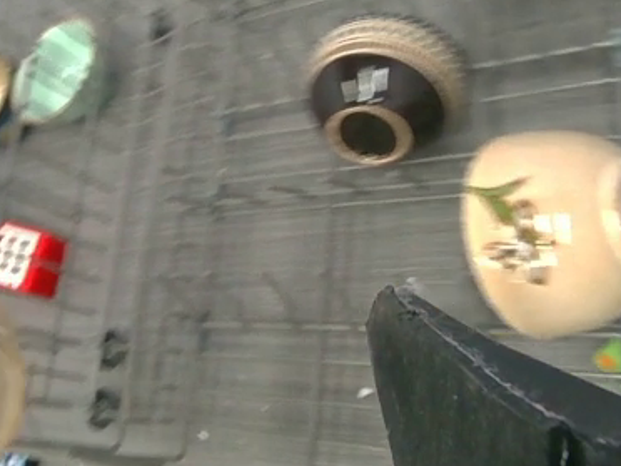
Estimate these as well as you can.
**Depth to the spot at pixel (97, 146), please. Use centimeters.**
73.5

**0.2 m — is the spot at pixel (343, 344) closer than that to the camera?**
no

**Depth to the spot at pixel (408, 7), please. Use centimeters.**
60.5

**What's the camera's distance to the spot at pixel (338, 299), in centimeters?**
56.3

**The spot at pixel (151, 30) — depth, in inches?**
29.0

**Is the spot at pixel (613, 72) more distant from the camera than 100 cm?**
no

